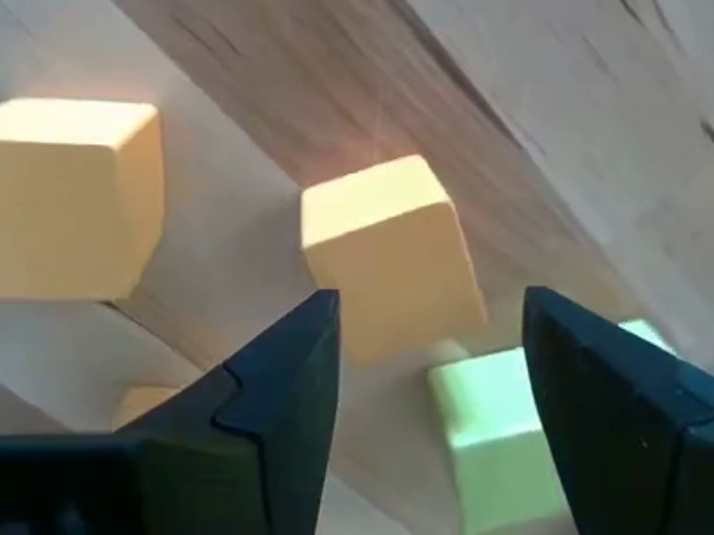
(1) For a vector drawn from the light green block @ x=510, y=492 to the orange block @ x=382, y=237 in image coordinates, does its horizontal component point left or right? Answer in JSON.
Solution: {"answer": "left"}
(2) If this photo were rotated 90 degrees clockwise, would the light green block @ x=510, y=492 end up nearer the top or bottom? Answer in JSON.
Solution: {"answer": "bottom"}
(3) If the items were listed from top to bottom as they appear in the image, would the light green block @ x=510, y=492 come before the orange block @ x=382, y=237? Answer in JSON.
Solution: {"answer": "no"}
